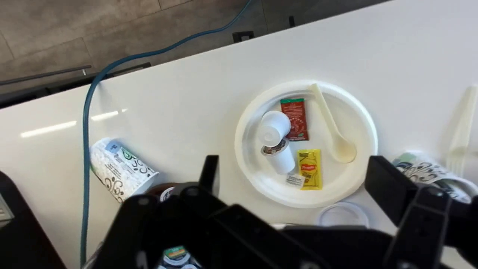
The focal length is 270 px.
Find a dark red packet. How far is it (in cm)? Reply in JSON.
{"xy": [292, 105], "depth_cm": 43.4}
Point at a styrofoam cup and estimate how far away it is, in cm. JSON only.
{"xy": [274, 127], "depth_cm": 40.4}
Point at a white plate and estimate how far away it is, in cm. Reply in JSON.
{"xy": [342, 175], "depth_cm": 46.4}
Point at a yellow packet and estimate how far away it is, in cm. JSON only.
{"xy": [307, 155], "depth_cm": 46.1}
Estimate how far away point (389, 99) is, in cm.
41.6
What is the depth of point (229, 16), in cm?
124.9
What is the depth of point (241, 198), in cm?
52.6
